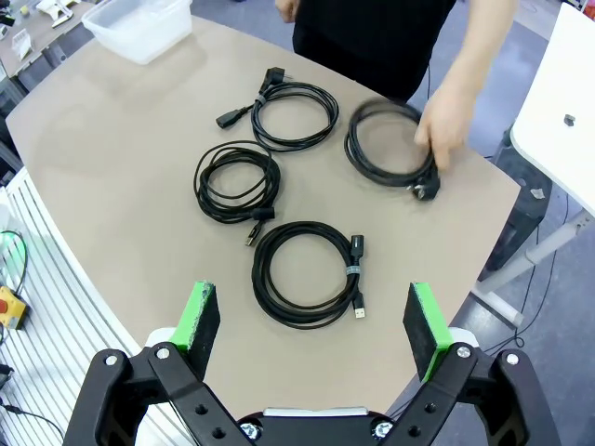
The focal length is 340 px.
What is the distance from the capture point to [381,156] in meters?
0.540

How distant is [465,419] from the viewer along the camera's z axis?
1086mm

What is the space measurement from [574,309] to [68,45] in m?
3.751

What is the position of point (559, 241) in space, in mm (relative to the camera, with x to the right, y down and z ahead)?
(727, 30, 739)

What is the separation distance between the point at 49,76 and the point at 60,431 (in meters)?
0.975

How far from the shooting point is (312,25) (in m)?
0.655

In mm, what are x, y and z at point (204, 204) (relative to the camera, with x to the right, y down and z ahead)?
(-147, -40, 506)

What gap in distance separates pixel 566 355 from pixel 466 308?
612mm

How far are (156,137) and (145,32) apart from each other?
0.277 metres

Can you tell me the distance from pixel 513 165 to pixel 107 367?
4.372ft

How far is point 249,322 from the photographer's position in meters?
0.444

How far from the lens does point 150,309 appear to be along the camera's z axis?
1.499 feet

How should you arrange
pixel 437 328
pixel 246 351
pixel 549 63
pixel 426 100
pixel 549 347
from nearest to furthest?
pixel 437 328 < pixel 246 351 < pixel 549 63 < pixel 549 347 < pixel 426 100

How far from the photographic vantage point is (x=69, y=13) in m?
1.204

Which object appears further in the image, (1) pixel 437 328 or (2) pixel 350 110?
(2) pixel 350 110

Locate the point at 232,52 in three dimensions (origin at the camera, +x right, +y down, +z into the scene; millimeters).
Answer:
(-150, -404, 680)

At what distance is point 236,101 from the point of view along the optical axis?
2.002ft

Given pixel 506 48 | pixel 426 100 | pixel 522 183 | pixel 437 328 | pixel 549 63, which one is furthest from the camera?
pixel 506 48

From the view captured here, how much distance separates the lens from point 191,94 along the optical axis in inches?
24.84

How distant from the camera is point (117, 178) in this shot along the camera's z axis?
557mm

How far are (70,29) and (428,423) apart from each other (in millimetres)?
1902

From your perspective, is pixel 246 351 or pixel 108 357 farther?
pixel 246 351

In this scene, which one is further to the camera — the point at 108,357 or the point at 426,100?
the point at 426,100
